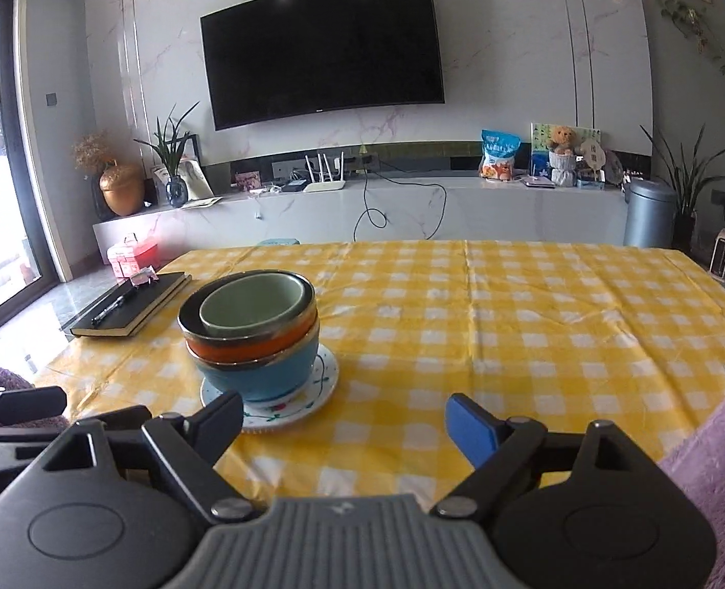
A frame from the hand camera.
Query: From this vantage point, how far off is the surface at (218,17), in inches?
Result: Approximately 59.5 in
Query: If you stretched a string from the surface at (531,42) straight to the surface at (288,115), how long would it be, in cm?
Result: Approximately 127.2 cm
